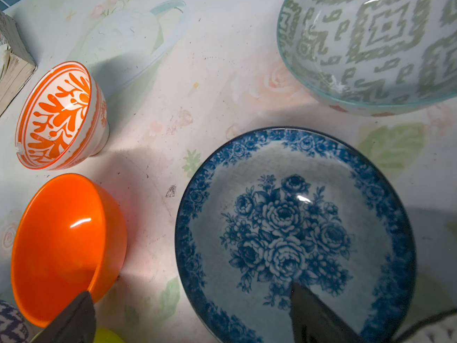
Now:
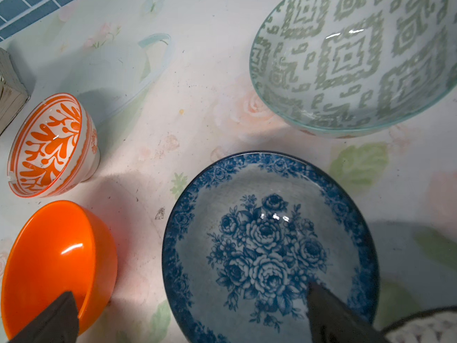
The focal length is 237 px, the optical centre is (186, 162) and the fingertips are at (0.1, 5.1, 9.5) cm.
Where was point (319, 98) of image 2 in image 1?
[350, 73]
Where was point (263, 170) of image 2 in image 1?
[287, 149]
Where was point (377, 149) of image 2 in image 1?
[412, 130]
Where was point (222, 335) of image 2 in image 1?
[235, 317]
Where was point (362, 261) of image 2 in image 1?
[396, 249]
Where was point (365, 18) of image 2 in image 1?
out of view
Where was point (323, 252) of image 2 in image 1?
[346, 238]
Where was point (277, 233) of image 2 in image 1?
[296, 215]
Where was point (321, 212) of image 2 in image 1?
[348, 195]
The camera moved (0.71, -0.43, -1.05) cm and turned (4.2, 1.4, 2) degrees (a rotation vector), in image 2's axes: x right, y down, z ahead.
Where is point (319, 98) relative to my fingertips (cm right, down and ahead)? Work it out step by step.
Same point in image 1: (350, 73)
Lens distortion: small
With the camera's turn undone = (350, 73) rotated by (-4.2, -1.4, -2) degrees = (335, 88)
Disparity in x = 335 - 319 = 16 px
Pixels from centre = 335 - 186 = 149 px
Depth = (focal length * move right - pixels from centre * move ahead) / disparity = (237 * 0.71 - 149 * (-1.05)) / 16 = (168.27 - (-156.45)) / 16 = 324.72 / 16 = 20.3 cm
Right of the camera: about 11.4 cm
Down from the camera: about -5.1 cm
Offset = (right, down, depth) - fingertips = (11.4, -5.1, 20.3) - (0.1, 5.1, 9.5) = (11.3, -10.2, 10.8) cm
If I closed now, would that point be between the fingertips? no
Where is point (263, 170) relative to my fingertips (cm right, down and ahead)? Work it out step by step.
Same point in image 1: (287, 149)
Lens distortion: small
With the camera's turn undone = (287, 149) rotated by (-4.2, -1.4, -2) degrees = (280, 163)
Disparity in x = 280 - 263 = 17 px
Pixels from centre = 280 - 186 = 94 px
Depth = (focal length * move right - pixels from centre * move ahead) / disparity = (237 * 0.71 - 94 * (-1.05)) / 17 = (168.27 - (-98.7)) / 17 = 266.97 / 17 = 15.7 cm
Right of the camera = (x - centre x) * depth / focal length = (263 - 186) * 15.7 / 237 = 5.1 cm
Down from the camera = (y - centre y) * depth / focal length = (170 - 162) * 15.7 / 237 = 0.5 cm
Offset = (right, down, depth) - fingertips = (5.1, 0.5, 15.7) - (0.1, 5.1, 9.5) = (5.0, -4.6, 6.2) cm
If I closed now, would that point be between the fingertips? no
